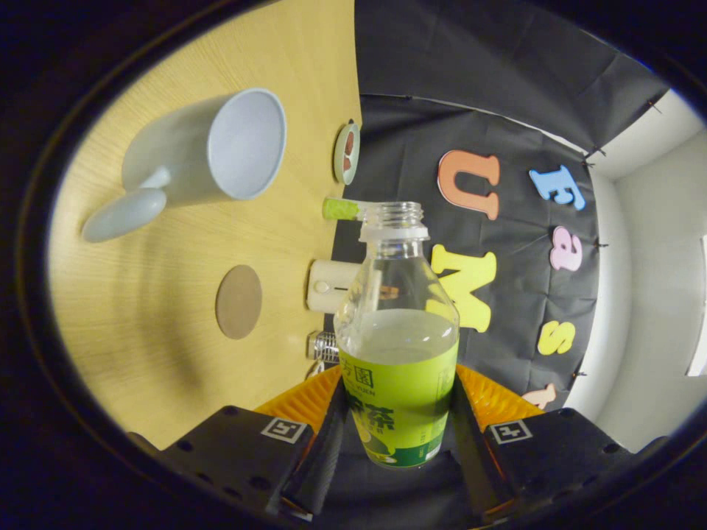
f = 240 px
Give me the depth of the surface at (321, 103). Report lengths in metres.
Roughly 0.450 metres.
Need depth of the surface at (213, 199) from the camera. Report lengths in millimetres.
Roughly 135 millimetres.
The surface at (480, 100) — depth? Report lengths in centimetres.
Roughly 69.9 centimetres.
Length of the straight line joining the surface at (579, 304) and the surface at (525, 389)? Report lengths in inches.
Roughly 22.3 inches.
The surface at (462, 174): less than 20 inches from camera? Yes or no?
No.
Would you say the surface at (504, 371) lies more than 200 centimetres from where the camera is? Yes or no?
No.
